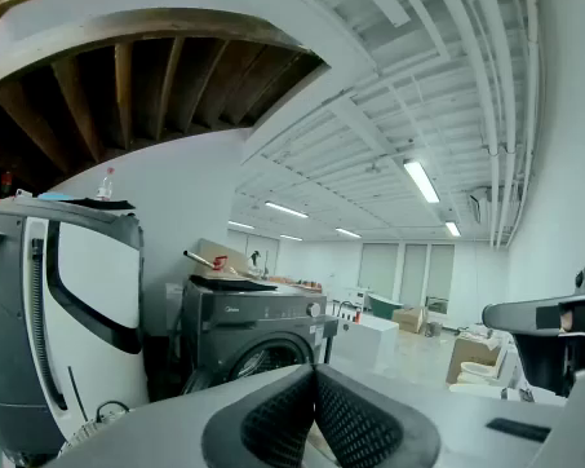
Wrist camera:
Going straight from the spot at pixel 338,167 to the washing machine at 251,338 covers 310 cm.
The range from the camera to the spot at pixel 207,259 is 185 cm.
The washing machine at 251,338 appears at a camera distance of 66 cm.
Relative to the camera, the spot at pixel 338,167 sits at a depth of 321 cm.
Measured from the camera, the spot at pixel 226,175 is 226 cm away.
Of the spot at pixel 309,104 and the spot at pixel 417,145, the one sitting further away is the spot at pixel 417,145.
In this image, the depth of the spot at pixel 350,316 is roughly 283 cm.
